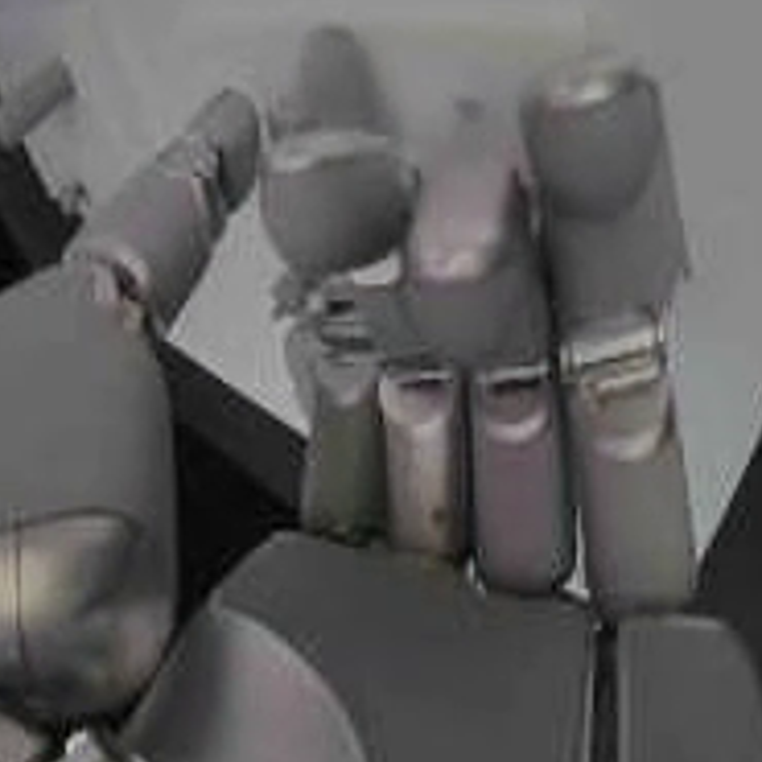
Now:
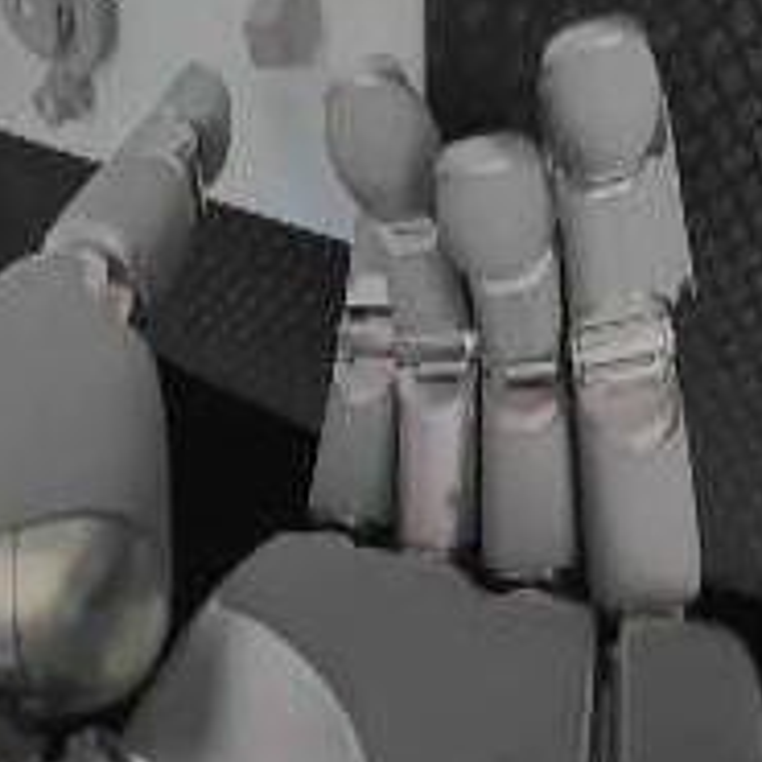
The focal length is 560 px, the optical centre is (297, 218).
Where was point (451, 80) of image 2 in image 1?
[721, 567]
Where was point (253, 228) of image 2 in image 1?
hidden
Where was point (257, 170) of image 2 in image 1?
hidden
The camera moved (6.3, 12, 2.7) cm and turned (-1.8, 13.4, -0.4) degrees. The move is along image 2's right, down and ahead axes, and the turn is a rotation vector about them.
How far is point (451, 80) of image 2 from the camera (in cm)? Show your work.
Match in image 1: (721, 567)
Lens distortion: too large to triangulate
Estimated depth ~ 14.7 cm
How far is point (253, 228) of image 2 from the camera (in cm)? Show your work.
Match in image 1: hidden, so can't triangulate
Estimated depth ~ 23.1 cm
